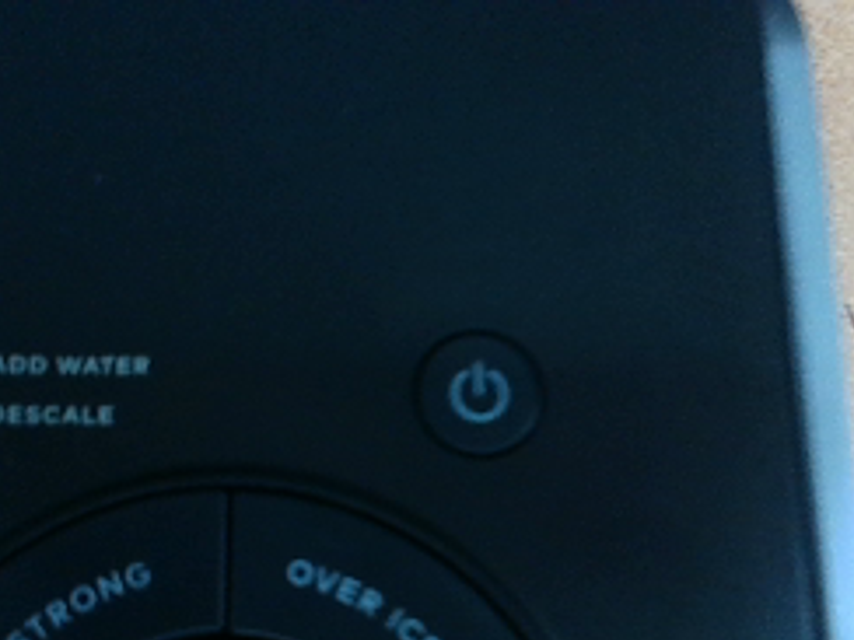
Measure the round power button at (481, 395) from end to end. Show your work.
Actual size ≈ 1.1 cm
Edge pixels: (421, 395), (540, 395)
Apparent size = 540 - 421 = 119 px
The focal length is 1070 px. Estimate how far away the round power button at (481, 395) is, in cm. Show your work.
Depth = focal length × actual size / apparent size = 1070 × 1.1 / 119 = 9.9 cm
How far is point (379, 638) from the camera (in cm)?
9.6
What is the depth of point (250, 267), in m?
0.104
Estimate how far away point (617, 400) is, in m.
0.103
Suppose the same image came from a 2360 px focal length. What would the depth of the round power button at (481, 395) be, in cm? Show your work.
Depth = focal length × actual size / apparent size = 2360 × 1.1 / 119 = 21.8 cm
